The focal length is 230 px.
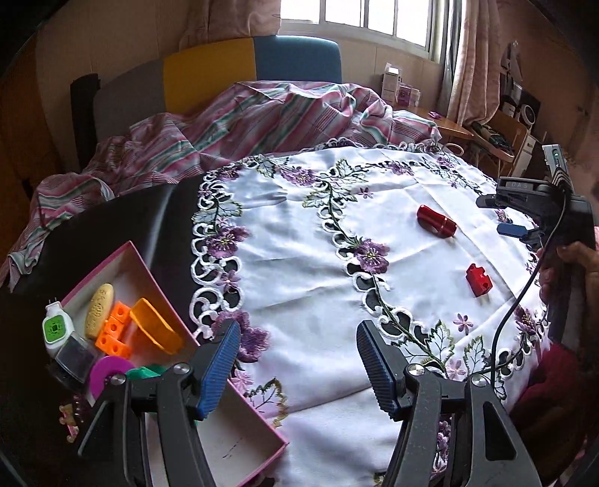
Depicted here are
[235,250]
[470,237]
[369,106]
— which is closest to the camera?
[235,250]

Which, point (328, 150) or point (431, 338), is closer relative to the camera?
point (431, 338)

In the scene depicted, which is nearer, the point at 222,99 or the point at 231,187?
the point at 231,187

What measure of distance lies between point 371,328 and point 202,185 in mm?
388

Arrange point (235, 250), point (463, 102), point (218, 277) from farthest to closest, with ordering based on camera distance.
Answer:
point (463, 102)
point (235, 250)
point (218, 277)

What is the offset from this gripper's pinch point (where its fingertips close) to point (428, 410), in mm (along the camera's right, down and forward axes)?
(41, 11, -79)

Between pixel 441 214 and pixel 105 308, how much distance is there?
48.5 cm

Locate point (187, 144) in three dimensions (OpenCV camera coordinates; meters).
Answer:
(-0.310, -0.329, 0.533)

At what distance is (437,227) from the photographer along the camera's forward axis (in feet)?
1.04

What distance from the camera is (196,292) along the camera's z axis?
0.24m

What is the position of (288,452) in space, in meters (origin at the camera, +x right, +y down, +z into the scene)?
(-0.007, 0.152, 0.137)

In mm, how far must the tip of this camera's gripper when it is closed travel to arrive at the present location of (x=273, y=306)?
104

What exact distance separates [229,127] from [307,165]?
0.34 meters

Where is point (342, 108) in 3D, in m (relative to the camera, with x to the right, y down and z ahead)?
(0.130, -0.440, 0.544)

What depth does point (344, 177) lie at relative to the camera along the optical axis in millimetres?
409

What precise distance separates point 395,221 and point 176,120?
0.79 m

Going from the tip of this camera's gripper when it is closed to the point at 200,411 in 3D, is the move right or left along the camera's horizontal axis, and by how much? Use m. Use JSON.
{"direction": "left", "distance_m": 0.031}

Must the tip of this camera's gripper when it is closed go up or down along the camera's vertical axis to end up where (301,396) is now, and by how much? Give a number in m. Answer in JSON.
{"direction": "down", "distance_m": 0.078}

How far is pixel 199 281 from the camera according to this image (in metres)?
0.25

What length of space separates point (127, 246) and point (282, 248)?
0.692ft

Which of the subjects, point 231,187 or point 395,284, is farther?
point 231,187

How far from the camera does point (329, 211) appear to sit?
13.31 inches

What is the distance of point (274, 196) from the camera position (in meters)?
0.36

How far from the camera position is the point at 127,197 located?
38.9 cm

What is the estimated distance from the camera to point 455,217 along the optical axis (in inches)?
13.76

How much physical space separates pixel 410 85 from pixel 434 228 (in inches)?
54.69

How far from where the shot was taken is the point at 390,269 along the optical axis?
270 millimetres
